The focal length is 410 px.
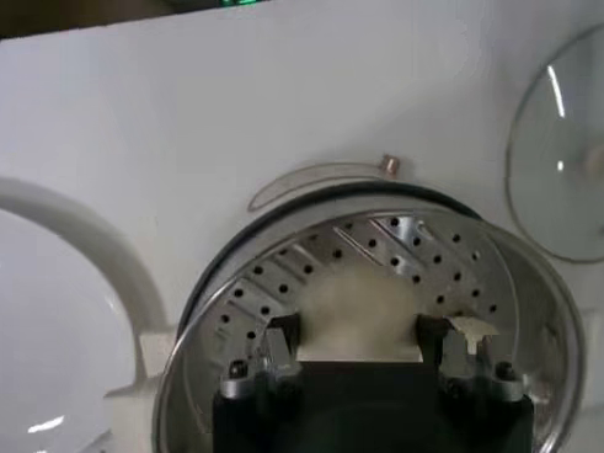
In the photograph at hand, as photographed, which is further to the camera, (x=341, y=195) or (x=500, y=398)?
(x=341, y=195)

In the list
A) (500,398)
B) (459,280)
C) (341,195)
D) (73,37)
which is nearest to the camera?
(500,398)

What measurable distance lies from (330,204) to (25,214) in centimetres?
33.0

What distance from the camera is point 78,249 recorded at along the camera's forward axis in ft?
1.324

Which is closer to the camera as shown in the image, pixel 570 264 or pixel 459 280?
pixel 459 280

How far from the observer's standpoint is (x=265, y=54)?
1.301 feet

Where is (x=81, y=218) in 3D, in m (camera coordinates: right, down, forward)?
(-0.216, -0.008, 0.423)

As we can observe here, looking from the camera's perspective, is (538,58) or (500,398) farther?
(538,58)

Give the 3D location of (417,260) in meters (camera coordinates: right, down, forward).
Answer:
(0.090, 0.026, 0.310)

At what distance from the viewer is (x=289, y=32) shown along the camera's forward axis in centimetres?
39.3

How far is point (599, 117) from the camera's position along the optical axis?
447mm

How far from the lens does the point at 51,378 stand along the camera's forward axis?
1.521 ft

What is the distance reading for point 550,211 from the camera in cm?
47.5

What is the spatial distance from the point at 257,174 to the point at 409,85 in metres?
0.183

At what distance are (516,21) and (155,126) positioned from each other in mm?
384

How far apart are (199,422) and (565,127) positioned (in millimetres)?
485

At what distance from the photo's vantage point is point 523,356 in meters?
0.339

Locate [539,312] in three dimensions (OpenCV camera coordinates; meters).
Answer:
(0.192, 0.069, 0.311)

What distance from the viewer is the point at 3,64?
37.6 centimetres

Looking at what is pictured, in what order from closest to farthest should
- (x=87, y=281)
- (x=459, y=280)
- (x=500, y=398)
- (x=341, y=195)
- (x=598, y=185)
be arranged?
(x=500, y=398)
(x=341, y=195)
(x=459, y=280)
(x=87, y=281)
(x=598, y=185)

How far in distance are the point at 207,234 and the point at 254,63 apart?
0.179 metres

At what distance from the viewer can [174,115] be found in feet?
1.323

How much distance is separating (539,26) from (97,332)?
0.570 meters
